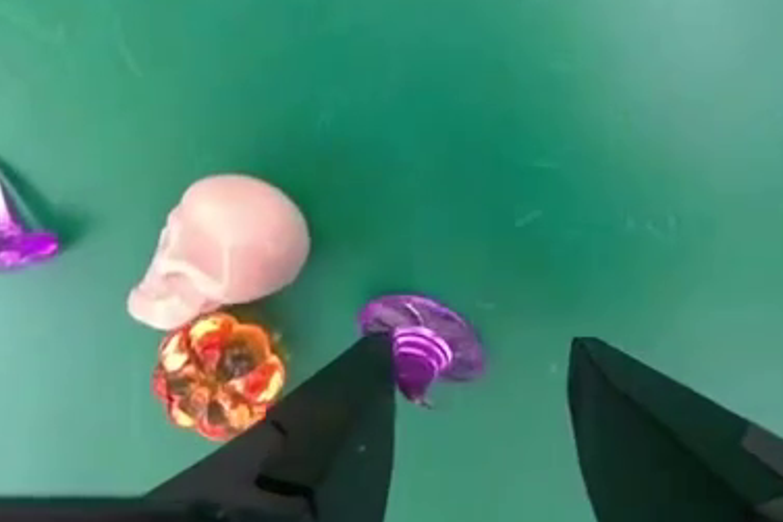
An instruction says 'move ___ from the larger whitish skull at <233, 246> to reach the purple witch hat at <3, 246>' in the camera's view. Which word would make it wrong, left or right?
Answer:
right
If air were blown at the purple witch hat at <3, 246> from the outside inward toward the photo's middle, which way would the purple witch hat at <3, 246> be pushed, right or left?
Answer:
right
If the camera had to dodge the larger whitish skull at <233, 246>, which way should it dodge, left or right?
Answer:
right
